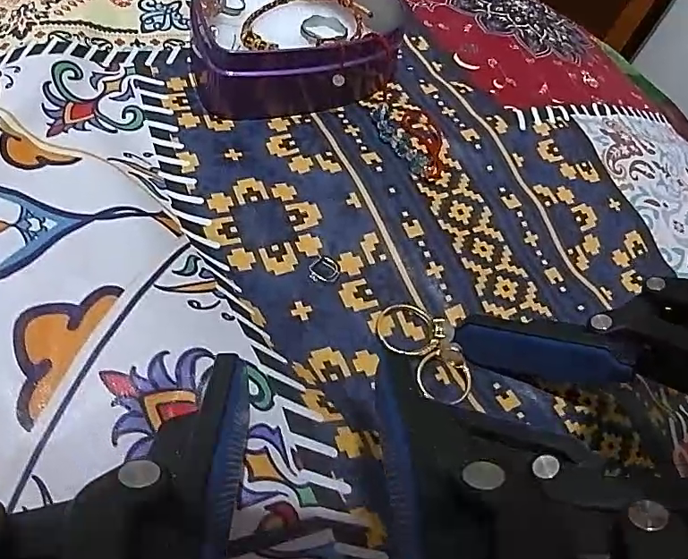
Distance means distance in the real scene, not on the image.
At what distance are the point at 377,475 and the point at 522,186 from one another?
141 millimetres

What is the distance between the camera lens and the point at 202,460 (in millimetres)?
84

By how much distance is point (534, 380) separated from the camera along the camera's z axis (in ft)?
0.56

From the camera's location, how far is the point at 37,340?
11.7 centimetres

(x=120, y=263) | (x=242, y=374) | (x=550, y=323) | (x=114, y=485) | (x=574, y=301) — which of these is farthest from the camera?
(x=574, y=301)

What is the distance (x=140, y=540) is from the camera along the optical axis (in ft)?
0.22

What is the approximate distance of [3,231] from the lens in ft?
0.44

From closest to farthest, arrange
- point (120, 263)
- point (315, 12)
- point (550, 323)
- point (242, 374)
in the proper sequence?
point (242, 374)
point (120, 263)
point (550, 323)
point (315, 12)

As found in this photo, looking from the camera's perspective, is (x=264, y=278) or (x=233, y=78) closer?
(x=264, y=278)

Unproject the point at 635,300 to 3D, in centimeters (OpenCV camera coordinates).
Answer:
(9.7, 0.8, 16.5)

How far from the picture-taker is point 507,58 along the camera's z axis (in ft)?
0.91

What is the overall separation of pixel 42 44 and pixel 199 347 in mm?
162

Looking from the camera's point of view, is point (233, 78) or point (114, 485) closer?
point (114, 485)

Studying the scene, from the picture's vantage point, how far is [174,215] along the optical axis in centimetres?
17.9

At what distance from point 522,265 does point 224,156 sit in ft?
0.40

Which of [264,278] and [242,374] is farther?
[264,278]

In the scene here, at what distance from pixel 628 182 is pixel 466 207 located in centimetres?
9.5

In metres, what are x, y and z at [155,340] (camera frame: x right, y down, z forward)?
(-0.046, 0.015, 0.128)

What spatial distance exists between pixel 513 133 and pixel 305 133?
9.4 cm

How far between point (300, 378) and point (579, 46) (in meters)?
0.30

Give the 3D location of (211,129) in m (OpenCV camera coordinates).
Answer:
(-0.053, -0.060, 0.210)

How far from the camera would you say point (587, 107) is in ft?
0.87

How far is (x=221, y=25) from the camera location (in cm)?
21.9
